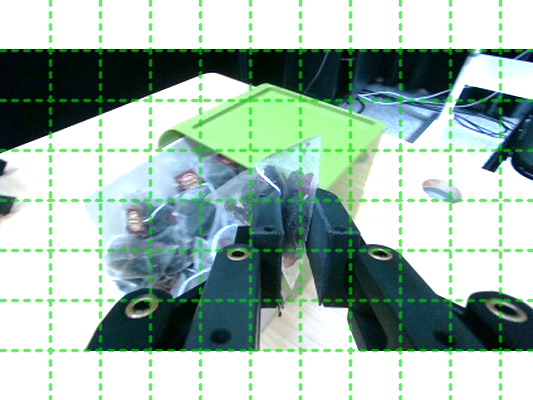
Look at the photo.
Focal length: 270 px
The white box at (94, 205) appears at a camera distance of 20.4 centimetres.
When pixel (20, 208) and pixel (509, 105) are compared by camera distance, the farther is pixel (509, 105).
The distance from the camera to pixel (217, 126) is 23.6 centimetres.
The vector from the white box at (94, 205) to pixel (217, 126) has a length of 11.5 centimetres.
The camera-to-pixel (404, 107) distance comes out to 175.0 centimetres.
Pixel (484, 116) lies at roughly 161.9 centimetres from the camera.
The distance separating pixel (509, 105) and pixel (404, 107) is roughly 54.0 centimetres.
